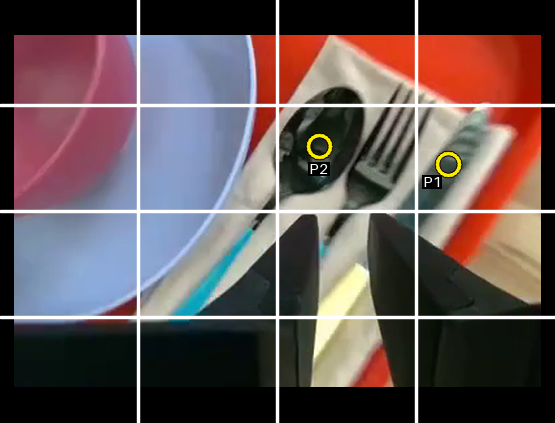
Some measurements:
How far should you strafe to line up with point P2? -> 0.001 meters left.
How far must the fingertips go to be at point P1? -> Around 0.124 meters.
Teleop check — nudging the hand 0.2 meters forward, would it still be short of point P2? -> No.
